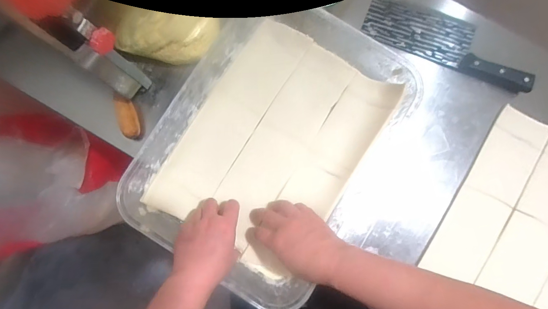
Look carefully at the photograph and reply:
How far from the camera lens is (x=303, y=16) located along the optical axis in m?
0.451

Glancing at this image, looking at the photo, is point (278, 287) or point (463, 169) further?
point (463, 169)

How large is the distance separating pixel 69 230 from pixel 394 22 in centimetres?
72.6

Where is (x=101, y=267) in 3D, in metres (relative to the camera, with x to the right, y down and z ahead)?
(-0.623, 0.408, 1.098)

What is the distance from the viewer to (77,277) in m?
1.099

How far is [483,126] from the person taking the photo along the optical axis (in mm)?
483

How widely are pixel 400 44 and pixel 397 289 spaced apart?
14.89 inches

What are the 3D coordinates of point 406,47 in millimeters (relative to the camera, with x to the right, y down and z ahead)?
(215, -174, 492)

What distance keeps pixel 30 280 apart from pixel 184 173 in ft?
3.352

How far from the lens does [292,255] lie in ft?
1.152

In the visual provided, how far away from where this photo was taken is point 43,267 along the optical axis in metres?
1.057

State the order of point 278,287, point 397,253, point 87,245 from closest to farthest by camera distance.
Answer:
1. point 278,287
2. point 397,253
3. point 87,245

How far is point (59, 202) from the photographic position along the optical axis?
57.5 centimetres

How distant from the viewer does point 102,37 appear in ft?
1.030

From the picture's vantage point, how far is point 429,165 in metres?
0.472

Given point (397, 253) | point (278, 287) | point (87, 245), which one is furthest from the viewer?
point (87, 245)

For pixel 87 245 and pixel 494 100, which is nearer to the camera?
pixel 494 100

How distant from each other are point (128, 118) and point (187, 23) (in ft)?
0.535

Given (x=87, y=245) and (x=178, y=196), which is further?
(x=87, y=245)

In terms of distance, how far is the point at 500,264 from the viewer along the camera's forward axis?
449 millimetres

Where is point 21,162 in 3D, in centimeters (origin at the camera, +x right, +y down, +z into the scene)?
(-55.9, 1.7, 67.0)

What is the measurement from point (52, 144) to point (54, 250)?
22.70 inches

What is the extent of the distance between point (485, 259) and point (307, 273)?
30.6 cm
